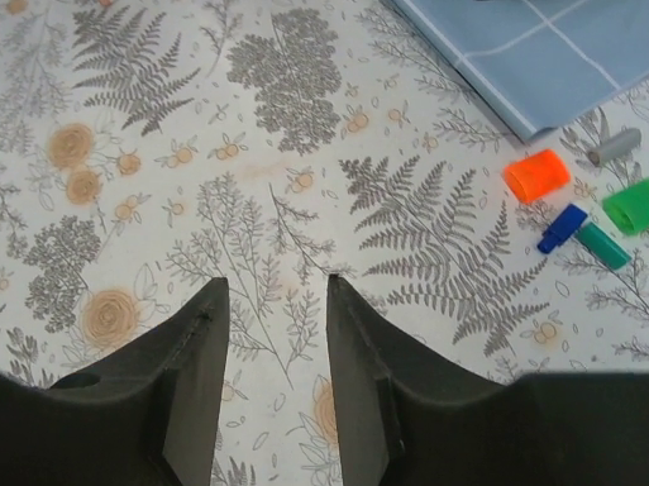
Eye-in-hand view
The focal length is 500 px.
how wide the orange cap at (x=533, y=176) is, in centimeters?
Around 3.4 cm, I'd say.
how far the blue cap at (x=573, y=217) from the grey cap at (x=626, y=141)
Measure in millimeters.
roughly 65 mm
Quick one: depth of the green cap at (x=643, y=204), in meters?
Somewhere near 0.291 m.
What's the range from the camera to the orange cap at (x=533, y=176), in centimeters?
Depth: 30.8 cm.
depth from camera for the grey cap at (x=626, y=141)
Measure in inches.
The depth is 12.2 in.
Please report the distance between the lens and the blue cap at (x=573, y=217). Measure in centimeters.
It's 29.6 cm away.
